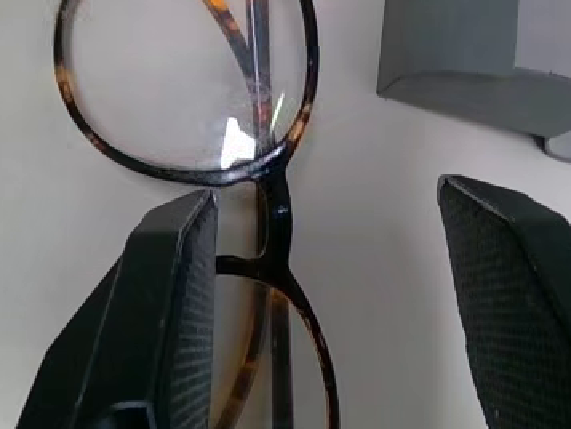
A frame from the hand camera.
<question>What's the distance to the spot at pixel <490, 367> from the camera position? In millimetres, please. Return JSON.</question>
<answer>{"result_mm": 85}</answer>
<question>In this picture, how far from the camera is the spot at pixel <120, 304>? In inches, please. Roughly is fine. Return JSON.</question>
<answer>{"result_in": 3}</answer>
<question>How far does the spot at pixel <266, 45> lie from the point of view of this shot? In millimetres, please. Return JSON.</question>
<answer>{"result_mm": 136}</answer>
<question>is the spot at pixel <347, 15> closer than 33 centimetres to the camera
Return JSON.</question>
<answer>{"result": true}</answer>
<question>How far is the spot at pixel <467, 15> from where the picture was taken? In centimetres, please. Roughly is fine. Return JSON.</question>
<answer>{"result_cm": 13}</answer>
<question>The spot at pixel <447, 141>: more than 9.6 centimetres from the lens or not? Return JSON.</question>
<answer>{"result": true}</answer>
